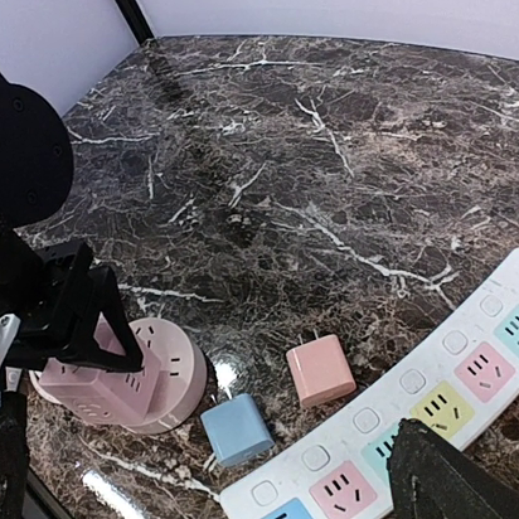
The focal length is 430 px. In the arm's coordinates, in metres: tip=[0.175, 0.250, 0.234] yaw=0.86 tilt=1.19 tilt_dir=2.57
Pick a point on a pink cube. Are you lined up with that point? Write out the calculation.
Pink cube: at (319, 367)
Spot straight below the gripper: (316, 503)
Error right in the picture ≈ 0.011 m
Error up in the picture ≈ 0.099 m
Picture right, in the arm's axes = (cos(yaw), sin(yaw)) = (cos(0.86), sin(0.86)) = (0.652, 0.758)
Picture up, in the arm's axes = (-sin(yaw), cos(yaw)) = (-0.758, 0.652)
Move = error right × picture right + error up × picture up = 0.011 × (0.652, 0.758) + 0.099 × (-0.758, 0.652) = (-0.068, 0.073) m
Goal = tip + move = (0.175, 0.250) + (-0.068, 0.073) = (0.107, 0.323) m
Distance to move = √((-0.068)² + 0.073²) = 0.100 m
Lined up (within 0.02 m)? 0.100 ≥ 0.02, so no
